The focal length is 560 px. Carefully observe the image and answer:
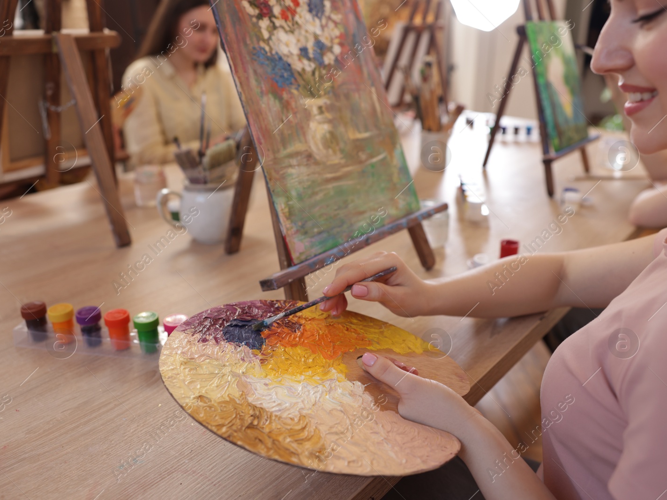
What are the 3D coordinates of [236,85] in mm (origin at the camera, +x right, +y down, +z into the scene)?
(-158, -270, 911)

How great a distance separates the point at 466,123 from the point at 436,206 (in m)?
1.49

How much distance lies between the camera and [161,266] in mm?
1255

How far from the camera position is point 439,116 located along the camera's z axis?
1.92 meters

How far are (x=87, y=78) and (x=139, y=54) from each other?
91 cm

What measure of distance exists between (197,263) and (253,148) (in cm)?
29

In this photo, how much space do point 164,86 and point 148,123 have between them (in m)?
0.20

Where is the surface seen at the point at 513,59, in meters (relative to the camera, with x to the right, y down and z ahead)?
(0.58, -0.61, 1.78)

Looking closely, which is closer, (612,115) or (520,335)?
(520,335)

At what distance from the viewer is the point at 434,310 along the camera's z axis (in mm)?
928

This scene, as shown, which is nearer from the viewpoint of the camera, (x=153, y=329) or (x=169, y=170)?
(x=153, y=329)

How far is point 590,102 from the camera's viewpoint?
4.11 meters

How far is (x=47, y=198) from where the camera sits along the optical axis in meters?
1.67

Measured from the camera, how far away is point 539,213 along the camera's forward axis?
1.57 m

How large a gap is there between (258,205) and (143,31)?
7.37ft

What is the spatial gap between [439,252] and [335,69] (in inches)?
20.4

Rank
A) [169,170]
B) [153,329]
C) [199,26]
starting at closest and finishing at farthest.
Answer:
1. [153,329]
2. [169,170]
3. [199,26]

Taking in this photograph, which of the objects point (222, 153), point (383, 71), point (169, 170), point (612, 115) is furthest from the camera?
point (612, 115)

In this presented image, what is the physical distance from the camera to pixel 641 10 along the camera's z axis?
58 cm

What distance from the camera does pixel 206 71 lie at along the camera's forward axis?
2541 mm

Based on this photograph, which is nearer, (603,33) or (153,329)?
(603,33)

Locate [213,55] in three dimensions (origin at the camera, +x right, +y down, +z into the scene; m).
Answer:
(-0.54, -0.88, 2.50)

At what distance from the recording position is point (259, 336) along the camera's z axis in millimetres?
787
